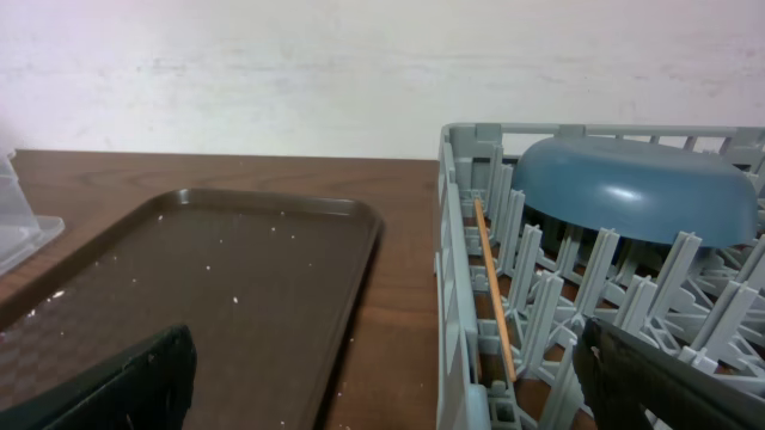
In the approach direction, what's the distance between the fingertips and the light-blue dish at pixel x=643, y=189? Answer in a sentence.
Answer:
The along-axis distance from the fingertips to the light-blue dish works out to 0.196 meters.
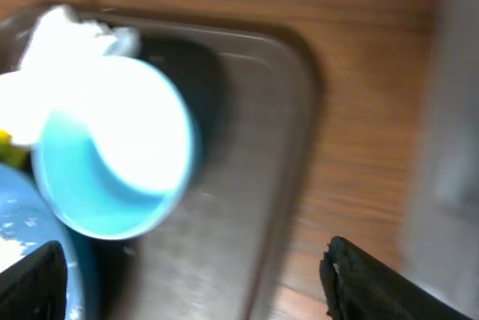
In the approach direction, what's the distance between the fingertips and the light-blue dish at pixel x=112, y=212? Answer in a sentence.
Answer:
The along-axis distance from the fingertips to the light-blue dish at pixel x=112, y=212 works out to 0.140 meters.
